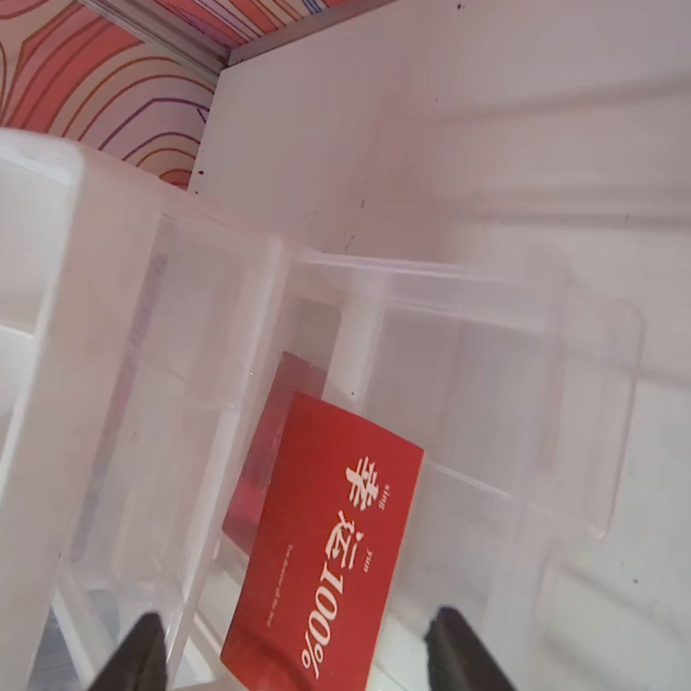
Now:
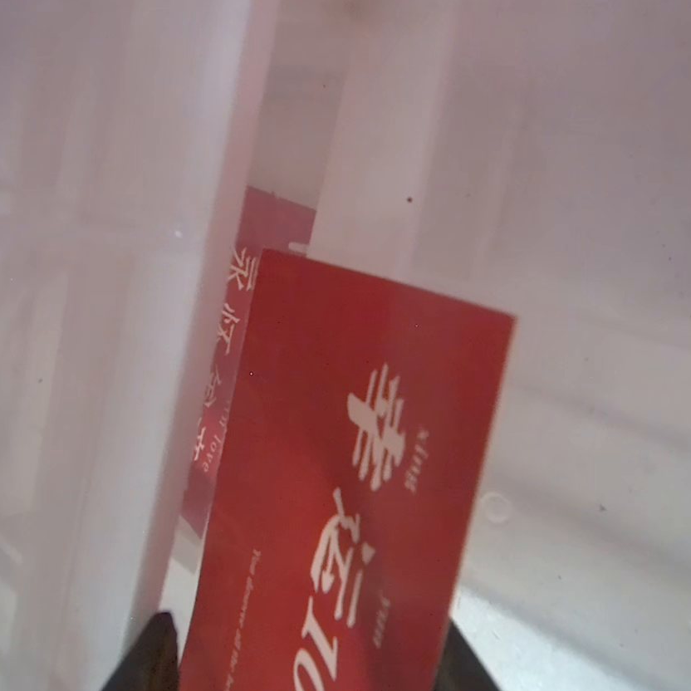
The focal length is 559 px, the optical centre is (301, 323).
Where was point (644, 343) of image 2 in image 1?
[510, 476]
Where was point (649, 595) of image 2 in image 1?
[510, 635]
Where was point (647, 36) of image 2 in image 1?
[513, 304]
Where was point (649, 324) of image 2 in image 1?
[512, 465]
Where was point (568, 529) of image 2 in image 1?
[471, 591]
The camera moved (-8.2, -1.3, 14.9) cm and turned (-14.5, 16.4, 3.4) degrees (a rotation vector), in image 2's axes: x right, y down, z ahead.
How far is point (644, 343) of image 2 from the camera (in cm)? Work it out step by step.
Same point in image 1: (510, 476)
Lens distortion: small, but non-square pixels can throw off triangulation
Depth by eye ≈ 16.9 cm
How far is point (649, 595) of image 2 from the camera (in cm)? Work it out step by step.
Same point in image 1: (510, 635)
Lens distortion: small, but non-square pixels can throw off triangulation
Depth by eye ≈ 16.8 cm
